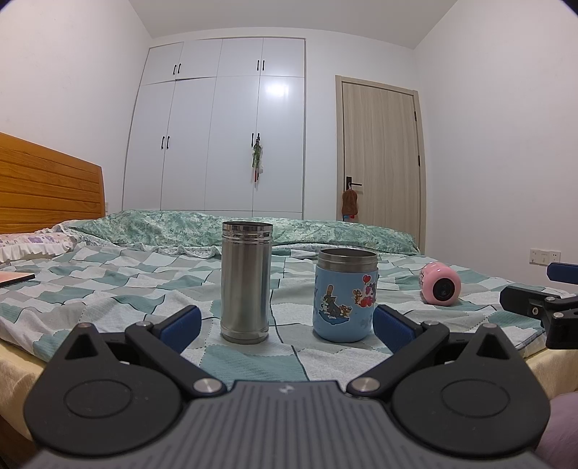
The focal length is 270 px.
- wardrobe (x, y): (231, 126)
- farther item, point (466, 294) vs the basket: No basket in this image.
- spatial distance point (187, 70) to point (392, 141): 220 centimetres.
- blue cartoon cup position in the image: (345, 295)
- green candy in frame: NO.
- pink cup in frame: YES.
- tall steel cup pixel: (246, 287)
